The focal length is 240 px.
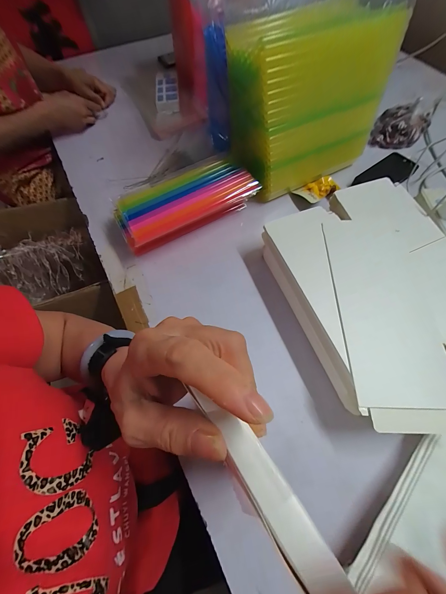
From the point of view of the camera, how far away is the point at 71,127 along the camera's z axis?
2.117 feet

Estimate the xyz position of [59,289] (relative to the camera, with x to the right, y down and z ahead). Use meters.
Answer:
(-0.407, -0.017, 0.589)

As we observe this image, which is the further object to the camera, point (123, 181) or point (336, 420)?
point (123, 181)

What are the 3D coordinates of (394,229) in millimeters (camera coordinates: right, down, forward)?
(308, -121, 425)

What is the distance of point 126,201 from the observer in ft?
1.51

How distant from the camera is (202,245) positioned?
0.51 metres

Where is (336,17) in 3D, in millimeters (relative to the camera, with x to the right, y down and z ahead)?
(173, -427, 361)

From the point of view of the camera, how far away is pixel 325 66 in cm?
40.3

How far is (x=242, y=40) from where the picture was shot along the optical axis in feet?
1.25

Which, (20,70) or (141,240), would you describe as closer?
(141,240)

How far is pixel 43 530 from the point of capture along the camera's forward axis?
16.3 cm

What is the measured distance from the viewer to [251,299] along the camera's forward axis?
1.572ft

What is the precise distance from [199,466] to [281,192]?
0.55 meters

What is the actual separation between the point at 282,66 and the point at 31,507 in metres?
0.59

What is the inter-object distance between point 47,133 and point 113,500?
871 mm

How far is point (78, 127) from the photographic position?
63.8 centimetres

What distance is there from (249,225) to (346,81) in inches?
11.76

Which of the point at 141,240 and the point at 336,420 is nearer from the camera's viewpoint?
the point at 336,420

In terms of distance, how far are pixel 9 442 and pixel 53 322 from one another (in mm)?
164

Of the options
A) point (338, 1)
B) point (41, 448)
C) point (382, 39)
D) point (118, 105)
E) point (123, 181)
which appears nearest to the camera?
point (41, 448)

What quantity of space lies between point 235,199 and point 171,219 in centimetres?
14.2

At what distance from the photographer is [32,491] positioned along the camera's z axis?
163mm

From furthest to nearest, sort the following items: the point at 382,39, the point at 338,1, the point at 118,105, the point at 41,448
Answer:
the point at 118,105 > the point at 382,39 > the point at 338,1 > the point at 41,448
